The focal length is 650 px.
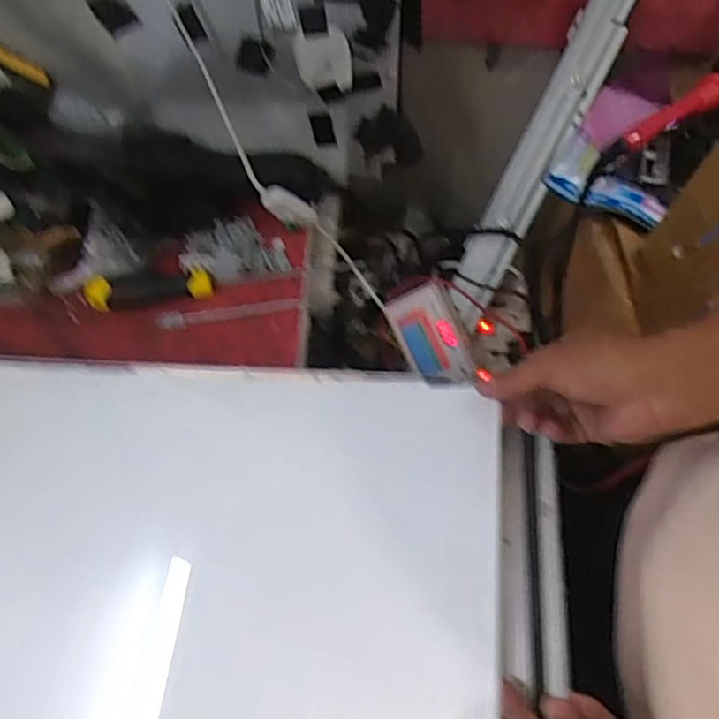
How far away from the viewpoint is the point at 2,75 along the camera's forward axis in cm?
51.0

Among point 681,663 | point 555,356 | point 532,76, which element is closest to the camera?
point 681,663

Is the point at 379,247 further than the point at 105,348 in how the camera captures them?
Yes

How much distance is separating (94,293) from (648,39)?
0.53 meters

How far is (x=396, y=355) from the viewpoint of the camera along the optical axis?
702mm

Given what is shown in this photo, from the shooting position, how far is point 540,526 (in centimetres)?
45.6

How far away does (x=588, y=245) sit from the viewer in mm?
543

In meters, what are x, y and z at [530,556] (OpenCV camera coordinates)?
(0.118, 0.137, 0.450)

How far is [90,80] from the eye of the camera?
20.21 inches

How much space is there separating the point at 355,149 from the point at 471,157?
0.30m

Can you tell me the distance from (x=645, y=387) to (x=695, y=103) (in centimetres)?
23.9

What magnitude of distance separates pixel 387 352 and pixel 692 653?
0.45 meters

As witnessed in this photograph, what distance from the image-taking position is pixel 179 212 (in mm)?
575

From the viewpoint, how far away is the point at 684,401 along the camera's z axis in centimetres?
37.1

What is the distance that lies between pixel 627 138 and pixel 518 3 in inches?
8.14

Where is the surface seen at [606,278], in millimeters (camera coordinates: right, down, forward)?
(202, -66, 532)

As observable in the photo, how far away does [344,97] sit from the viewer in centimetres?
51.0

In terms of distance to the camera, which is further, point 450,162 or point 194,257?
point 450,162

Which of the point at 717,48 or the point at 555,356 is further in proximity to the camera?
the point at 717,48

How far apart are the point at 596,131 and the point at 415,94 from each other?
0.718ft

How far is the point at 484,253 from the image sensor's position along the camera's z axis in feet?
2.14

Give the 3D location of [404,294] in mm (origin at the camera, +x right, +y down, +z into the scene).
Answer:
(44, -65, 647)

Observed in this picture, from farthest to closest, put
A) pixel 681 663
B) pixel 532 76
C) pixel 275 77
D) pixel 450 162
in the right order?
pixel 450 162, pixel 532 76, pixel 275 77, pixel 681 663
